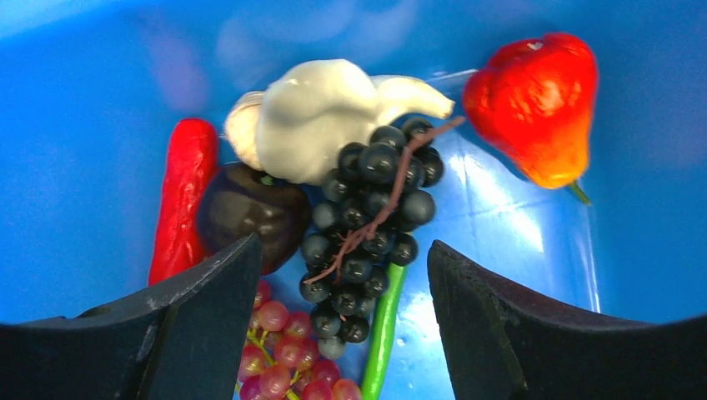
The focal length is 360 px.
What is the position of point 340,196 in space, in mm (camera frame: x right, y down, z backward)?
(-3, -4, -190)

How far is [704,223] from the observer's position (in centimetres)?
13.7

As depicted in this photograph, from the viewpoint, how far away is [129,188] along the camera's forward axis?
0.639 feet

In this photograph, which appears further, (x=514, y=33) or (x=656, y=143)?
(x=514, y=33)

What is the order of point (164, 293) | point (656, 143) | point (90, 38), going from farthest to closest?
point (656, 143) > point (90, 38) > point (164, 293)

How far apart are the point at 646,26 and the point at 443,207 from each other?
123mm

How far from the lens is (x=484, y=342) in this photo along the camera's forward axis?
8.8 cm

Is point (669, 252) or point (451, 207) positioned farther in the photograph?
point (451, 207)

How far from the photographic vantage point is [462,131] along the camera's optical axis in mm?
211

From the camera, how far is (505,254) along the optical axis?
21.5 centimetres

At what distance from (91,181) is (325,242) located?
0.121 meters

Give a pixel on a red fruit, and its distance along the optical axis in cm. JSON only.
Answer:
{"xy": [538, 104], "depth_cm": 15.5}

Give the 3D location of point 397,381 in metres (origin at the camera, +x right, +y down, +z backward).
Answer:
(0.033, 0.117, -0.236)

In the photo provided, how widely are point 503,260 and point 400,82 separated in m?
0.121

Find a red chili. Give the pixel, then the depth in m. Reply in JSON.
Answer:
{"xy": [183, 196], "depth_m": 0.208}

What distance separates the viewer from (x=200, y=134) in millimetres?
213

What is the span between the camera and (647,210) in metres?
0.163

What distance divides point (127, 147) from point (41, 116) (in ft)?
0.139

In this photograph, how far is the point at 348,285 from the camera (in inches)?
8.08
